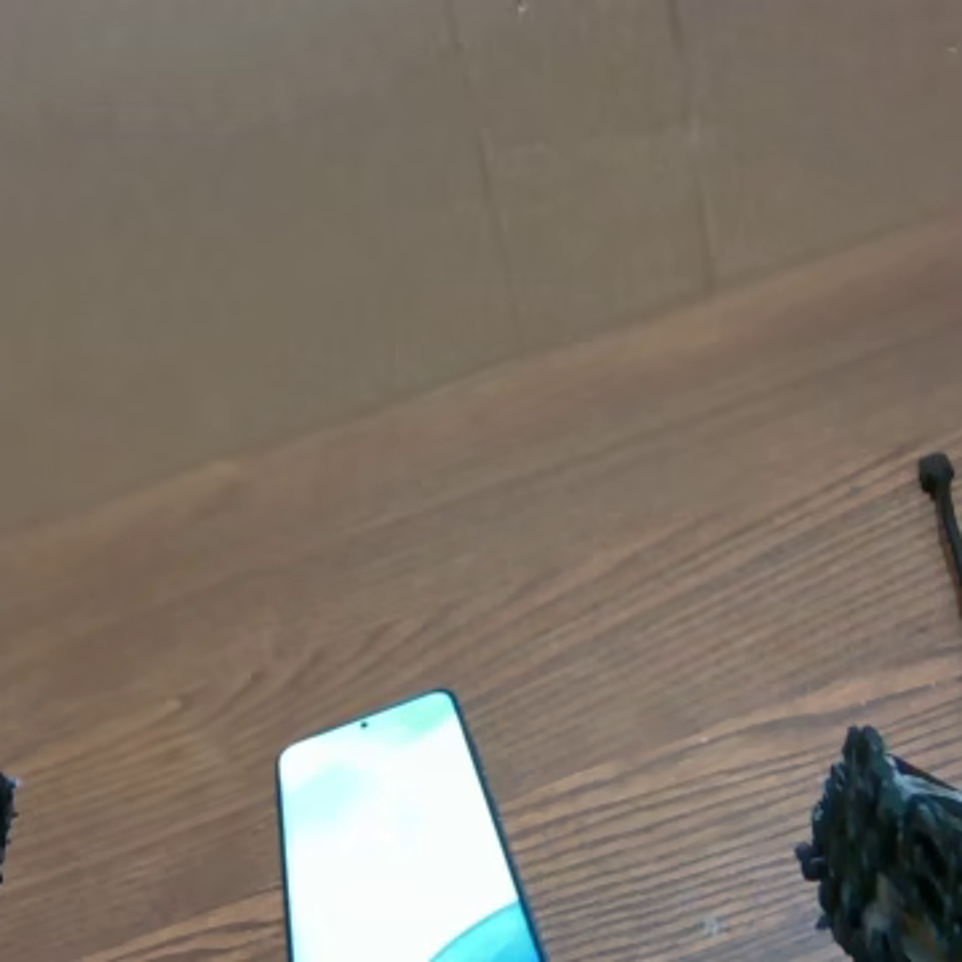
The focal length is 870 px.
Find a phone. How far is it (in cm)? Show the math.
Position in the image: (402, 872)
Edges: (287, 894), (497, 822)
Apparent size = sqrt((497 - 287)^2 + (894 - 822)^2) = 222 px
True size ≈ 7.4 cm
Depth = focal length * true size / apparent size = 870 * 7.4 / 222 = 29.0 cm
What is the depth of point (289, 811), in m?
0.32
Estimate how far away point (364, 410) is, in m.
0.63
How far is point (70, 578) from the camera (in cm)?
54.2
